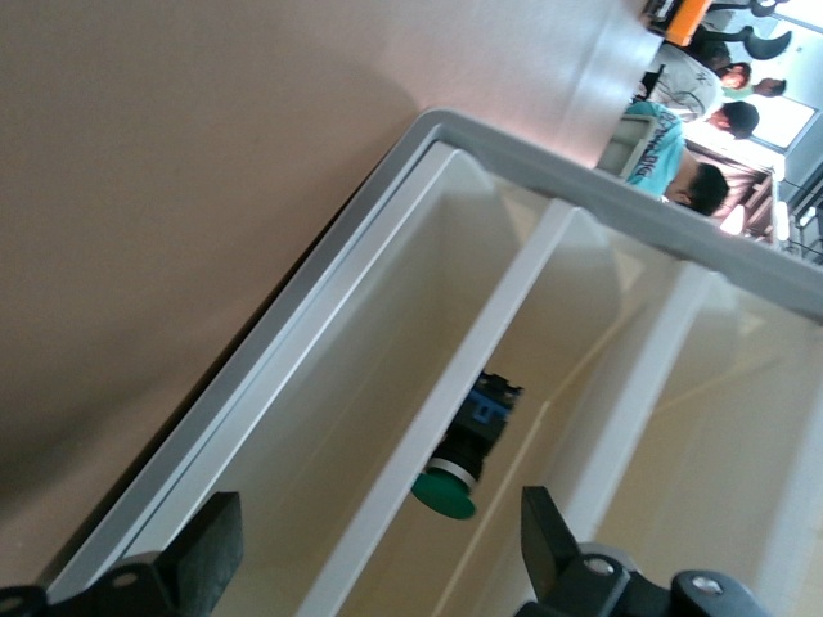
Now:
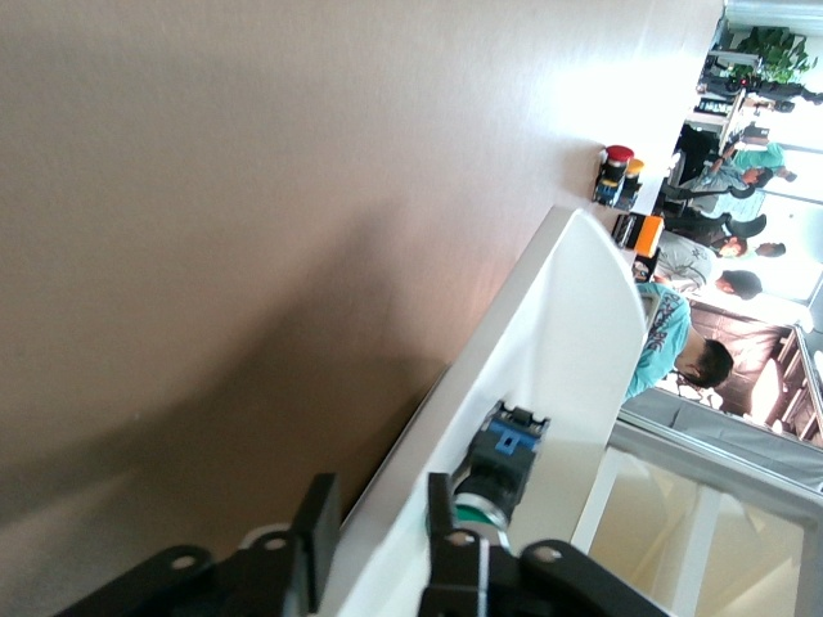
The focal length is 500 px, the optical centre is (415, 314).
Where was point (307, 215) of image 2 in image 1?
out of view
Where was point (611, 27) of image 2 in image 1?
out of view
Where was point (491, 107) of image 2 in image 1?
out of view
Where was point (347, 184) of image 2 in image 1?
out of view
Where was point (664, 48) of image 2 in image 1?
out of view
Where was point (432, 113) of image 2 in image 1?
out of view
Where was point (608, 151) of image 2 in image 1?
out of view
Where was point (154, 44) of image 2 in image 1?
out of view
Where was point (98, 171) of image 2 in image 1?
out of view
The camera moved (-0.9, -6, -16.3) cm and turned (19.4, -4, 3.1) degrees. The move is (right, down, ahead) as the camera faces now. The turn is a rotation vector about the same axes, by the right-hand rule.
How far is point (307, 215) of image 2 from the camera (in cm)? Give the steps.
Match in image 1: out of view, so can't triangulate
Estimated depth ≈ 21.8 cm
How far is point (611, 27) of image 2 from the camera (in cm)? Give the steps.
Match in image 1: out of view, so can't triangulate
Estimated depth ≈ 50.3 cm
